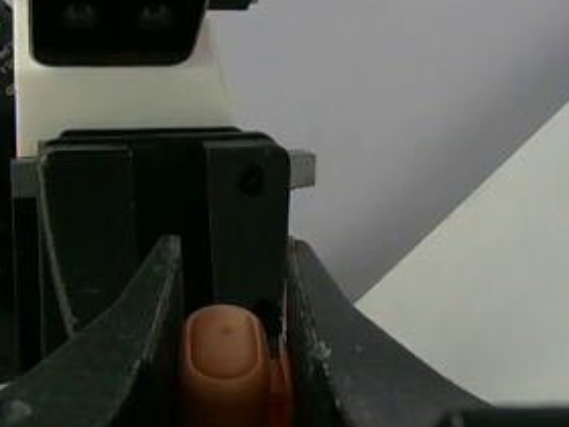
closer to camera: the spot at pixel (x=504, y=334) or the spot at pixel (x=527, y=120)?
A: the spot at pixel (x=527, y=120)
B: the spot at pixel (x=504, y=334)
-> B
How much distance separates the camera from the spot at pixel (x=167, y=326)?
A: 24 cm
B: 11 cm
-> B
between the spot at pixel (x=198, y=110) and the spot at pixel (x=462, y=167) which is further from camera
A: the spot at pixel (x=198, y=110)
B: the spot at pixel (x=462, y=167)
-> B
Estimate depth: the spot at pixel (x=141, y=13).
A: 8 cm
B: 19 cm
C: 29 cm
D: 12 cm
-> B
